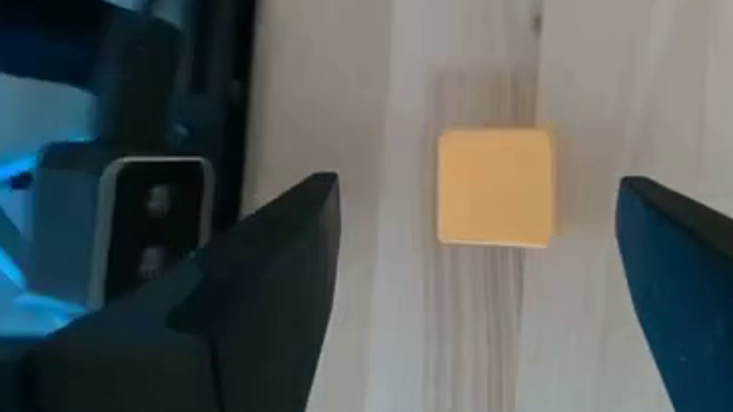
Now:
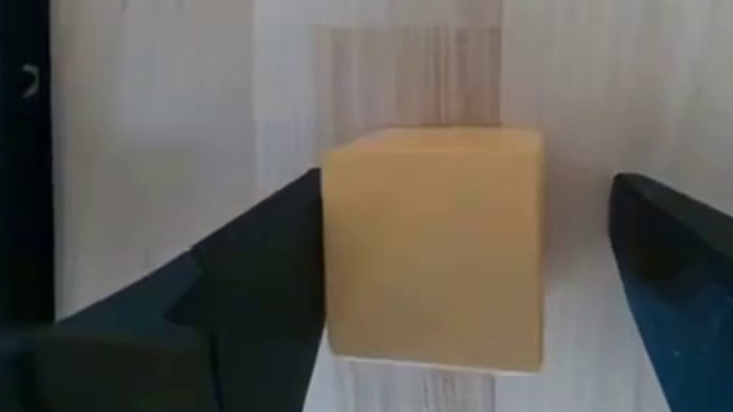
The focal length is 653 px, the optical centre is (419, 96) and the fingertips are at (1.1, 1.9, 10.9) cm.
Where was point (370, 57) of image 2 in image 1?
[460, 86]
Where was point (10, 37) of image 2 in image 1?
[238, 62]
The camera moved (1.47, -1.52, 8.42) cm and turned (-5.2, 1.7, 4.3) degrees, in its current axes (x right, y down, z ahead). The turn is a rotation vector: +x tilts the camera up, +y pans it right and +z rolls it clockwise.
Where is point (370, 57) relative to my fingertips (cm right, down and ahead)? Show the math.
In image 1: (460, 86)
Lens distortion: small
Corrected for the turn = (460, 86) rotated by (5.2, -1.7, -4.3) degrees = (438, 24)
Parallax in x = 438 - 370 = 68 px
Pixels from centre = 438 - 419 = 19 px
Depth = (focal length × move right - pixels from centre × move ahead) / parallax = (653 × 1.47 - 19 × 8.42) / 68 = (959.91 - 159.98) / 68 = 799.93 / 68 = 11.8 cm
Right of the camera = (x - centre x) × depth / focal length = (370 - 419) × 11.8 / 653 = -0.9 cm
Down from the camera = (y - centre y) × depth / focal length = (57 - 96) × 11.8 / 653 = -0.7 cm
From the fingertips = (right, down, depth) - fingertips = (-0.9, -0.7, 11.8) - (1.1, 1.9, 10.9) = (-2.0, -2.6, 0.9) cm
Between the fingers? no
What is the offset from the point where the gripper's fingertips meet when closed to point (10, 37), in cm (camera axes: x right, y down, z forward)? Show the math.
In image 1: (238, 62)
Lens distortion: small
Corrected for the turn = (238, 62) rotated by (5.2, -1.7, -4.3) degrees = (211, 16)
Parallax in x = 211 - 10 = 201 px
Pixels from centre = 211 - 419 = -208 px
Depth = (focal length × move right - pixels from centre × move ahead) / parallax = (653 × 1.47 - (-208) × 8.42) / 201 = (959.91 - (-1751.36)) / 201 = 2711.27 / 201 = 13.5 cm
Right of the camera = (x - centre x) × depth / focal length = (10 - 419) × 13.5 / 653 = -8.5 cm
Down from the camera = (y - centre y) × depth / focal length = (37 - 96) × 13.5 / 653 = -1.2 cm
From the fingertips = (right, down, depth) - fingertips = (-8.5, -1.2, 13.5) - (1.1, 1.9, 10.9) = (-9.6, -3.1, 2.6) cm
Between the fingers? no
